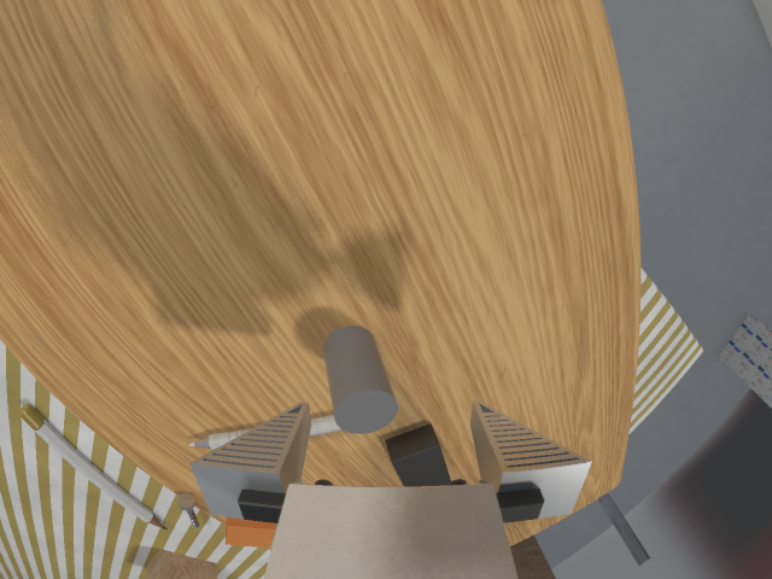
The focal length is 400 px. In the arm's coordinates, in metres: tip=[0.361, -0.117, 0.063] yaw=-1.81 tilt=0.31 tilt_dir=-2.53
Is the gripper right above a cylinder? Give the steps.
Cylinder: at (358, 381)
Going straight down, the gripper lands at: (385, 400)
Gap right in the image ≈ -0.009 m
Gap up in the image ≈ 0.007 m
Image right, in the arm's axes = (cos(yaw), sin(yaw)) = (cos(-1.81), sin(-1.81)) = (-0.237, -0.972)
Image up, in the arm's axes = (-sin(yaw), cos(yaw)) = (0.972, -0.237)
Move = gap right × image right + gap up × image up = -0.009 × (-0.237, -0.972) + 0.007 × (0.972, -0.237) = (0.009, 0.007) m
Target = tip + move = (0.361, -0.117) + (0.009, 0.007) = (0.370, -0.110) m
Distance to move = √(0.009² + 0.007²) = 0.011 m
Lined up (within 0.02 m)? 0.011 < 0.02, so yes
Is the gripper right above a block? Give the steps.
Block: at (419, 457)
Going straight down, the gripper lands at: (385, 400)
Gap right in the image ≈ 0.025 m
Gap up in the image ≈ -0.080 m
Image right, in the arm's axes = (cos(yaw), sin(yaw)) = (cos(-1.81), sin(-1.81)) = (-0.237, -0.972)
Image up, in the arm's axes = (-sin(yaw), cos(yaw)) = (0.972, -0.237)
Move = gap right × image right + gap up × image up = 0.025 × (-0.237, -0.972) + (-0.080) × (0.972, -0.237) = (-0.084, -0.005) m
Target = tip + move = (0.361, -0.117) + (-0.084, -0.005) = (0.277, -0.122) m
Distance to move = √((-0.084)² + (-0.005)²) = 0.084 m
Lined up (within 0.02 m)? 0.084 ≥ 0.02, so no
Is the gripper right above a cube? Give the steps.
Cube: at (249, 532)
Going straight down, the gripper lands at: (385, 400)
Gap right in the image ≈ -0.085 m
Gap up in the image ≈ -0.121 m
Image right, in the arm's axes = (cos(yaw), sin(yaw)) = (cos(-1.81), sin(-1.81)) = (-0.237, -0.972)
Image up, in the arm's axes = (-sin(yaw), cos(yaw)) = (0.972, -0.237)
Move = gap right × image right + gap up × image up = -0.085 × (-0.237, -0.972) + (-0.121) × (0.972, -0.237) = (-0.097, 0.111) m
Target = tip + move = (0.361, -0.117) + (-0.097, 0.111) = (0.264, -0.006) m
Distance to move = √((-0.097)² + 0.111²) = 0.147 m
Lined up (within 0.02 m)? 0.147 ≥ 0.02, so no
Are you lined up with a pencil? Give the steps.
Pencil: at (85, 466)
Going straight down, the gripper lands at: (385, 400)
Gap right in the image ≈ -0.185 m
Gap up in the image ≈ -0.073 m
Image right, in the arm's axes = (cos(yaw), sin(yaw)) = (cos(-1.81), sin(-1.81)) = (-0.237, -0.972)
Image up, in the arm's axes = (-sin(yaw), cos(yaw)) = (0.972, -0.237)
Move = gap right × image right + gap up × image up = -0.185 × (-0.237, -0.972) + (-0.073) × (0.972, -0.237) = (-0.027, 0.197) m
Target = tip + move = (0.361, -0.117) + (-0.027, 0.197) = (0.334, 0.080) m
Distance to move = √((-0.027)² + 0.197²) = 0.199 m
Lined up (within 0.02 m)? 0.199 ≥ 0.02, so no
